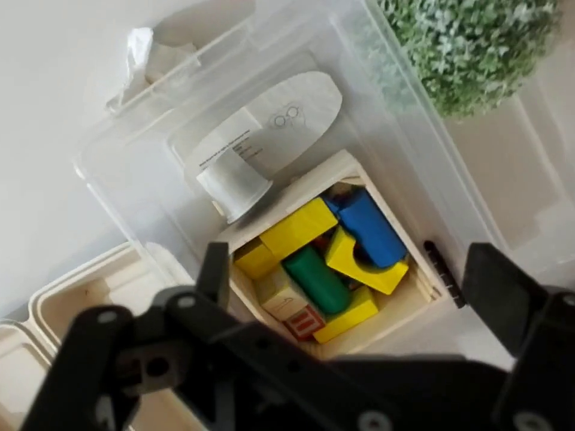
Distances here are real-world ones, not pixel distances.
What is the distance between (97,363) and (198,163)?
29.0 cm

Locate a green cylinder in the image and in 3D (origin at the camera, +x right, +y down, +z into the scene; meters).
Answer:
(317,279), at (0.024, 0.054, 0.371)

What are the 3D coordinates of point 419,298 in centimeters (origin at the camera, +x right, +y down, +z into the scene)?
(10.9, 6.9, 37.2)

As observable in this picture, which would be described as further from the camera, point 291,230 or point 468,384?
point 291,230

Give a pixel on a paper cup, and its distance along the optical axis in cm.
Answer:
(235, 182), 33.6 cm

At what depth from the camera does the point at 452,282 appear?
41.8 cm

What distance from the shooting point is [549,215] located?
0.410 meters

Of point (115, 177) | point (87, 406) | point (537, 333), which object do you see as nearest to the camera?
point (87, 406)

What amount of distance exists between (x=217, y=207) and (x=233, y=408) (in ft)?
0.972

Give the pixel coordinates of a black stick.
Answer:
(444, 275)

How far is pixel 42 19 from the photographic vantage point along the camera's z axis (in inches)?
13.41

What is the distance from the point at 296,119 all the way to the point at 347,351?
0.195m

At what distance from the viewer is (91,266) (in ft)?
1.137

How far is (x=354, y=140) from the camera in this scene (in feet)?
1.245

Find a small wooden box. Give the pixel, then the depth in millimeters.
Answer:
(397, 319), 361 millimeters

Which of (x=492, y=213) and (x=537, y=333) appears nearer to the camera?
(x=537, y=333)

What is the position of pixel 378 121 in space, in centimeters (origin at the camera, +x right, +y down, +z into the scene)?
(7.6, -7.9, 37.6)

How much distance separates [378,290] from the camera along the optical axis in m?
0.375

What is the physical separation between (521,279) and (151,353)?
0.106 meters

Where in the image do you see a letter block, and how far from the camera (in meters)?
(288,302), 0.361 meters

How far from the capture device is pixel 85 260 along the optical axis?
0.397 meters

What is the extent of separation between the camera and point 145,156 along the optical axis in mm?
373
